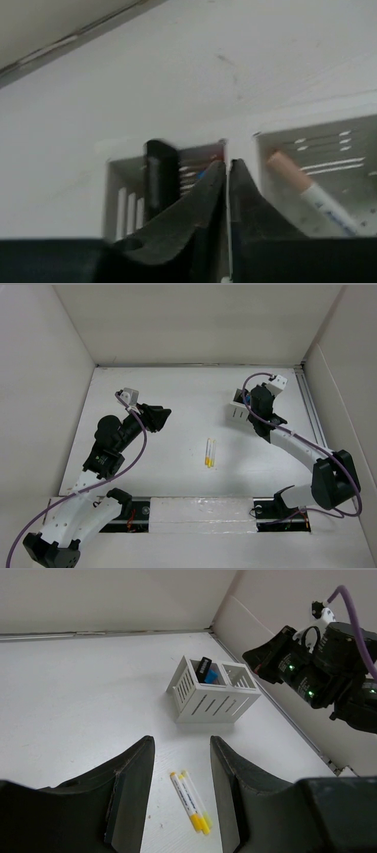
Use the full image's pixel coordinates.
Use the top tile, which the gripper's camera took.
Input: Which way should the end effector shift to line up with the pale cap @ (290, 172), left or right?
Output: Right.
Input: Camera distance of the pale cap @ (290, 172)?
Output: About 23.8 cm.
